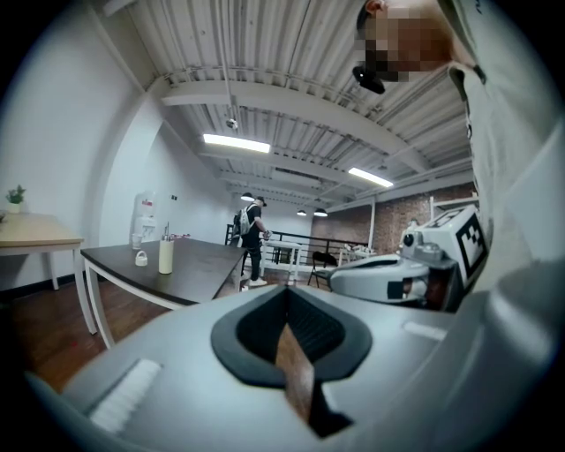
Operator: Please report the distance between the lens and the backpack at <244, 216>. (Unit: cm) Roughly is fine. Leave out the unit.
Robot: 186
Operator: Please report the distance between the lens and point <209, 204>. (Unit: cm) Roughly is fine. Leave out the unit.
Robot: 405
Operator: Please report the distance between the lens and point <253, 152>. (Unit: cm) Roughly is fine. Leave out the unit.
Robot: 283
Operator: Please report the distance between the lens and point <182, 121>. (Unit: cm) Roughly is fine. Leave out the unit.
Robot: 172
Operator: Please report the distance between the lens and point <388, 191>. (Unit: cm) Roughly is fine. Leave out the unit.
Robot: 300
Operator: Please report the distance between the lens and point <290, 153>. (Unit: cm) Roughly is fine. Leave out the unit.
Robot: 280
